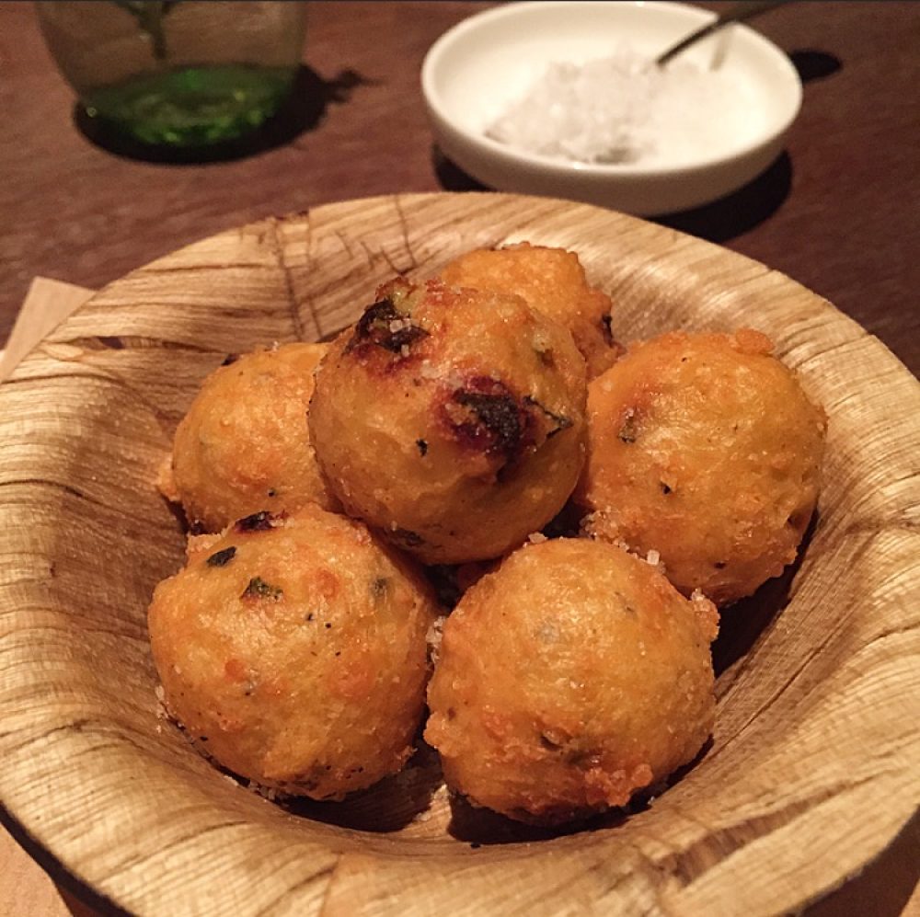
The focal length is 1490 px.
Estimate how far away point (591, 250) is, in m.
0.243
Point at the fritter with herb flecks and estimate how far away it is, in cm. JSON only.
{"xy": [297, 652], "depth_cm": 19.1}
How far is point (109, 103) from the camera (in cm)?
34.2
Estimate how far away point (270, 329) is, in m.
0.243
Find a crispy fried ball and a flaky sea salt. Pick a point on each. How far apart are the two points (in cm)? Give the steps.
Crispy fried ball: pixel (571, 682), depth ≈ 18.6 cm
Flaky sea salt: pixel (629, 111), depth ≈ 33.5 cm
Gap in the image plane ≈ 10.9 cm
Depth gap = 33.5 − 18.6 = 14.9 cm
Distance = √(gap in the image plane² + depth gap²) = √(10.9² + 14.9²) = 18.5 cm
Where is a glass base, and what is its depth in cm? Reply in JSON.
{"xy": [190, 103], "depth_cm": 34.5}
